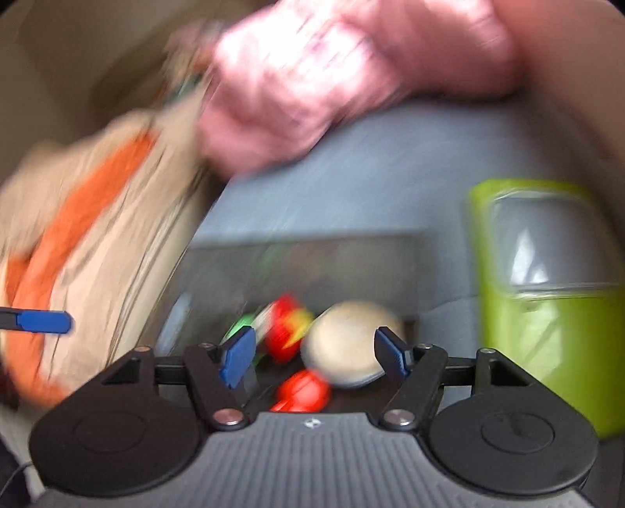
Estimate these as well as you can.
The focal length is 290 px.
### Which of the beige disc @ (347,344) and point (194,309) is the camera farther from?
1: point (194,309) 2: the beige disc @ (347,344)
1

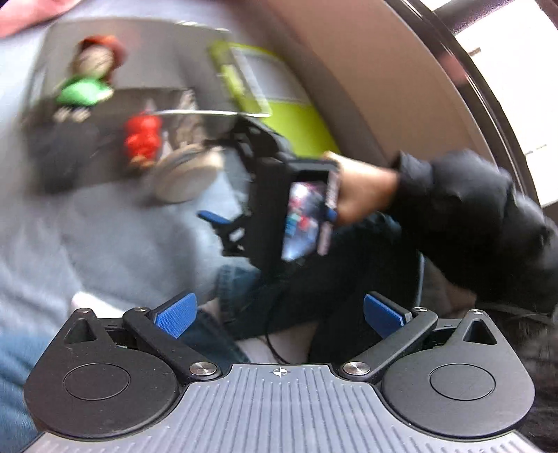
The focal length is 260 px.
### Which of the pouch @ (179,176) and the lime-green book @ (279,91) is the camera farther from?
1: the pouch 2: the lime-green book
2

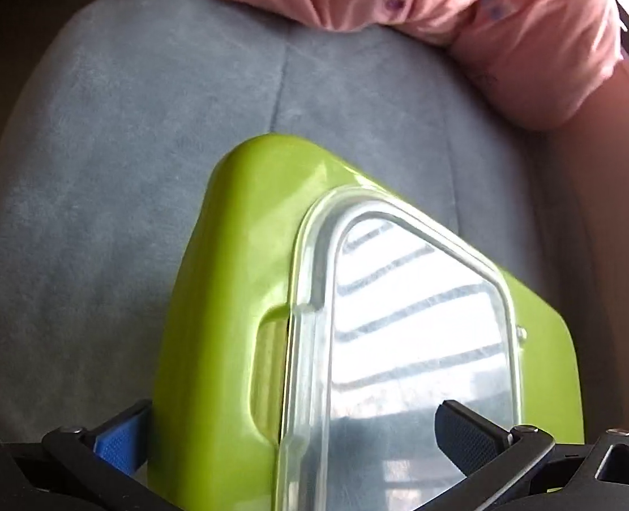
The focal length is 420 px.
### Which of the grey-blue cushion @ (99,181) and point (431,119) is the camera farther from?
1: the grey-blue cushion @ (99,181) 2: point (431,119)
2

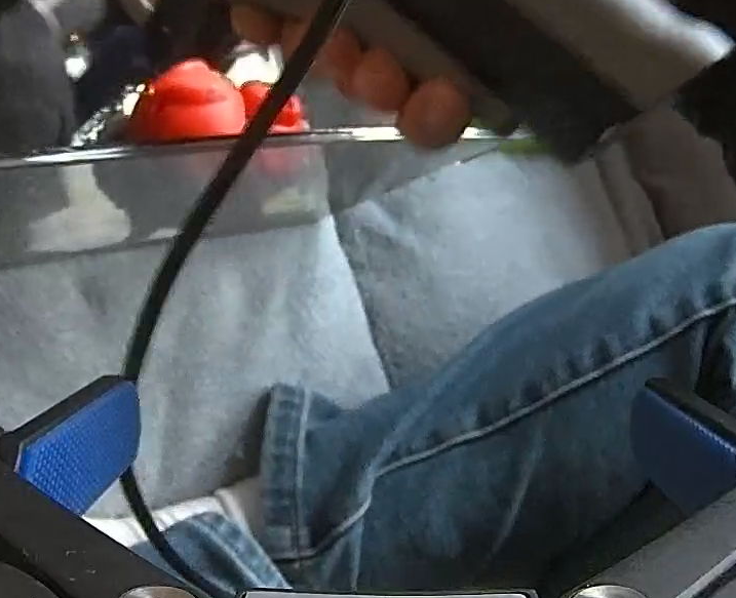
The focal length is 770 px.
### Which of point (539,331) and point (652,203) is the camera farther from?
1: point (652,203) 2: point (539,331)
1

